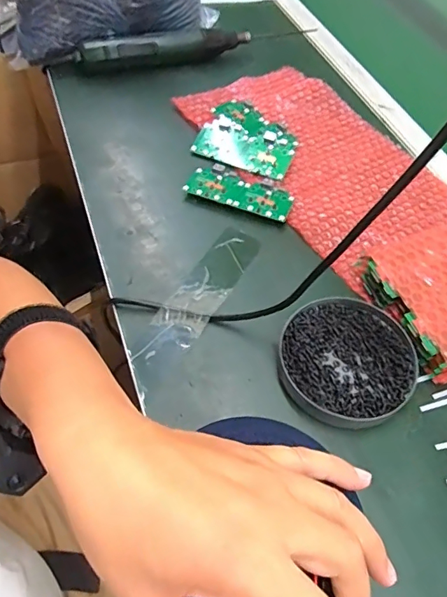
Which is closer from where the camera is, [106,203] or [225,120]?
[106,203]

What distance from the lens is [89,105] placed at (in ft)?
2.046

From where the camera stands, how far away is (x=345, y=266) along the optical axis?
0.461 m

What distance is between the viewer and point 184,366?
1.332 feet

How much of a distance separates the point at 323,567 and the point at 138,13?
2.212ft

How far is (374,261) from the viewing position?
429mm

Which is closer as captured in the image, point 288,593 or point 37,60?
point 288,593

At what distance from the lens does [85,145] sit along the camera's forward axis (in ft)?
1.931

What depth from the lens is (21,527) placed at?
462mm

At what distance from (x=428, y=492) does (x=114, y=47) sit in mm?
632

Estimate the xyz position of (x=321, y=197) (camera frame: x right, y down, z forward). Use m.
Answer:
(0.110, -0.113, 0.527)

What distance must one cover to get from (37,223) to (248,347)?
2.686 ft

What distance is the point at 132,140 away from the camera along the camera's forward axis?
22.93 inches

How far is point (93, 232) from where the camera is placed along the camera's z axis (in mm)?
489

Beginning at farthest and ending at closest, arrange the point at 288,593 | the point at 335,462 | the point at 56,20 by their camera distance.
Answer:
the point at 56,20, the point at 335,462, the point at 288,593

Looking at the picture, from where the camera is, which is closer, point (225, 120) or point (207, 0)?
point (225, 120)

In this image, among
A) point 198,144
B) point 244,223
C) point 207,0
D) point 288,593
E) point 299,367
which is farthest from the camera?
point 207,0

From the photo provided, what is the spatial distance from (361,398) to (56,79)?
0.572 meters

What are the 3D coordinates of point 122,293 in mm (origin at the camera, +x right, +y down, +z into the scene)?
(-95, -5, 443)

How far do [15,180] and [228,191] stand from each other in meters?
0.735

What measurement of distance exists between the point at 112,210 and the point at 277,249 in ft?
0.598

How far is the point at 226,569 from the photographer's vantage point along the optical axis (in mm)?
186

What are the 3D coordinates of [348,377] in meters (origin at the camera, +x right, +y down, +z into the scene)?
(0.104, 0.066, 0.390)
